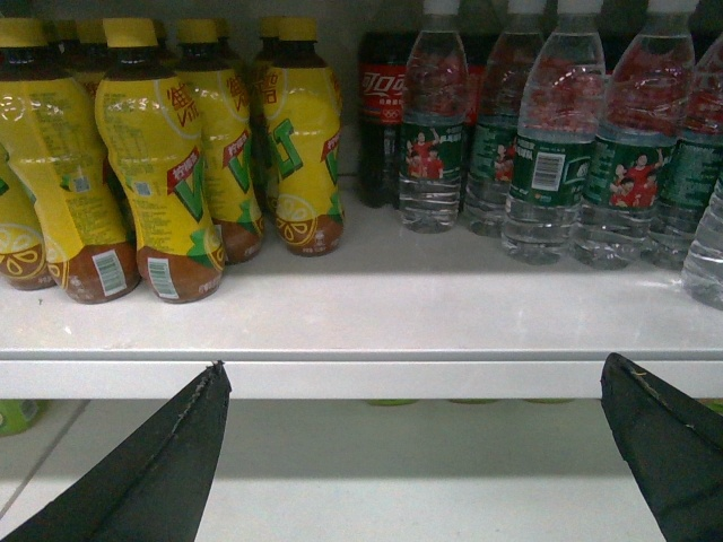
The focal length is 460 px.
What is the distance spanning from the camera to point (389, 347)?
12.92 inches

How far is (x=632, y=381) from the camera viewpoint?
90 millimetres

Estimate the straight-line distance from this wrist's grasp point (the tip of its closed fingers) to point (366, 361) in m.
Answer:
0.227

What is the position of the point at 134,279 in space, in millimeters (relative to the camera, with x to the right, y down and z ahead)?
(-202, -3, 382)

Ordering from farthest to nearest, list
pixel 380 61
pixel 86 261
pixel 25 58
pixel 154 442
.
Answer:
pixel 380 61, pixel 86 261, pixel 25 58, pixel 154 442

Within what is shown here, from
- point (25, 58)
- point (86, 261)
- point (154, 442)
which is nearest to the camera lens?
point (154, 442)

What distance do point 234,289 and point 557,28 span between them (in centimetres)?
33.9

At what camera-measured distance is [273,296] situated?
38.3cm

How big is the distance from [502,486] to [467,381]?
260 mm

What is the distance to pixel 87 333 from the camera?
0.337 meters

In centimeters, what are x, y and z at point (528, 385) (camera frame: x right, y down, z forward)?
(11.1, 7.4, 32.8)

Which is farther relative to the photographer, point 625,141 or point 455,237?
point 455,237

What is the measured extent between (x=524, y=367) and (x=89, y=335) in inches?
12.57

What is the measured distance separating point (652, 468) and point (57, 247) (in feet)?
1.292

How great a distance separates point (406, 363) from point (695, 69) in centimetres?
32.1

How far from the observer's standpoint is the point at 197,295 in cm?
37.0

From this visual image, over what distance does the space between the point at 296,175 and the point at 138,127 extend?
137mm

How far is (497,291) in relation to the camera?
1.292 feet

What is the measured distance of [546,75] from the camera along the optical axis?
36.0 centimetres

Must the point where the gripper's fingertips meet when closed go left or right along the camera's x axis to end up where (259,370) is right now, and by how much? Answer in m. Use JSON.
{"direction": "left", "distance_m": 0.090}

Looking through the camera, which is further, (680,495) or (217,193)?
(217,193)

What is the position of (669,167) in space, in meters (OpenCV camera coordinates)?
(0.253, -0.099, 0.386)

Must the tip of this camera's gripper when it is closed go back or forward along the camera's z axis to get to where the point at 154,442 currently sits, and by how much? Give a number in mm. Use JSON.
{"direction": "back", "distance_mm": 27}

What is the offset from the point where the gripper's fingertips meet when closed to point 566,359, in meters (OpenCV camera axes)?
(0.131, 0.033, 0.230)

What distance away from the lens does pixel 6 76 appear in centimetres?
28.6

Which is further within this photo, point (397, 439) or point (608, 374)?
point (397, 439)

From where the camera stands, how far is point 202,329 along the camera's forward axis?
343 mm
